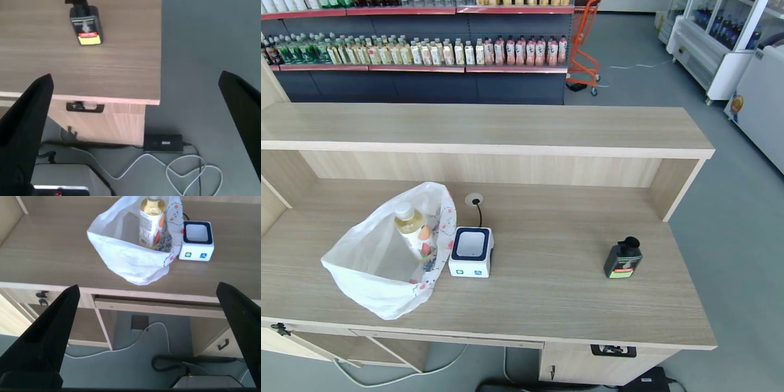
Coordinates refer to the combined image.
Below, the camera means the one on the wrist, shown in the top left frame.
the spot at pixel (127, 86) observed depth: 494 mm
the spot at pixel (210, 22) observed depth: 1497 mm
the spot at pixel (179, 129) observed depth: 1206 mm
